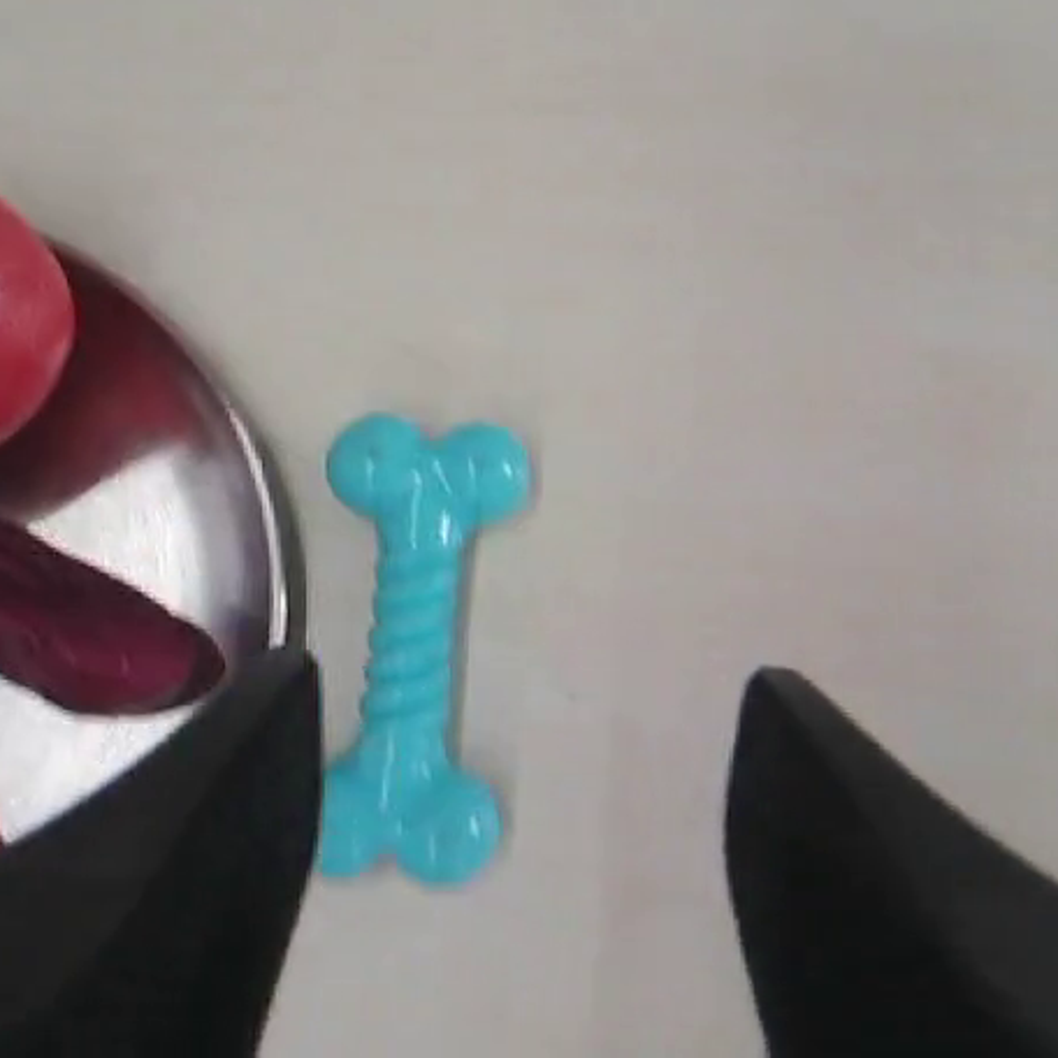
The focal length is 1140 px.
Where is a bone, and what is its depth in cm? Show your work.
Pixel: (414, 648)
Opposite edges: (395, 867), (432, 437)
Apparent span = √((432 − 395)² + (867 − 437)²) = 432 px
Actual span ≈ 11.9 cm
Distance = focal length × actual span / apparent span = 1140 × 11.9 / 432 = 31.4 cm
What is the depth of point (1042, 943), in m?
0.070
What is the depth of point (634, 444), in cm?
35.3
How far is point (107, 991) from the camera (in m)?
0.061
